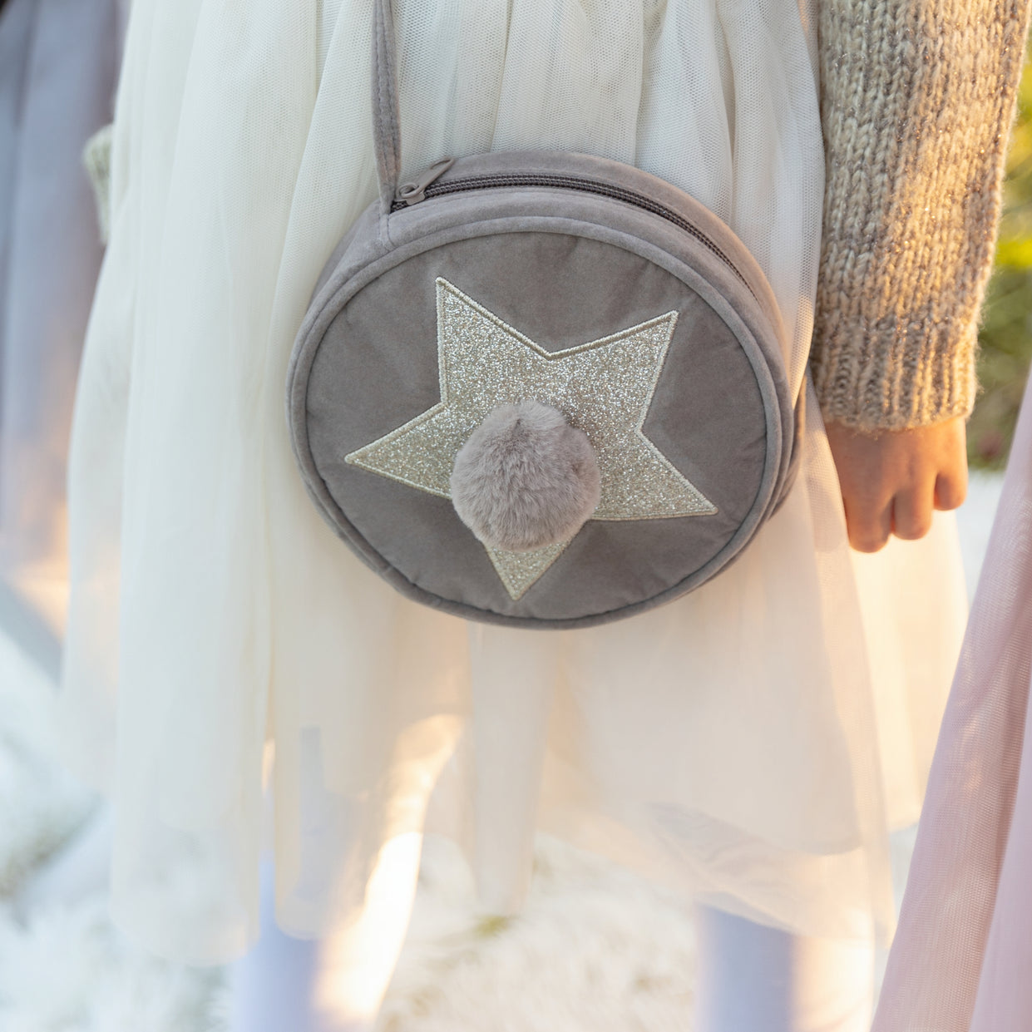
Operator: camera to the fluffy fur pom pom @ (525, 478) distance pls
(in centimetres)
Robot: 51.8 centimetres
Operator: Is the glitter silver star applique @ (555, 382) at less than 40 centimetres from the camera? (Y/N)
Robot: N
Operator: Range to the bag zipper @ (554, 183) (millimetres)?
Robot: 522 millimetres
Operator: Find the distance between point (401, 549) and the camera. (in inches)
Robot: 22.4 inches
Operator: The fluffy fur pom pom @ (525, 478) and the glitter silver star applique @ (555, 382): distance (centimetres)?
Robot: 3.9 centimetres
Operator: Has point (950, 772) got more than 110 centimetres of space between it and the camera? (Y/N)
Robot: N
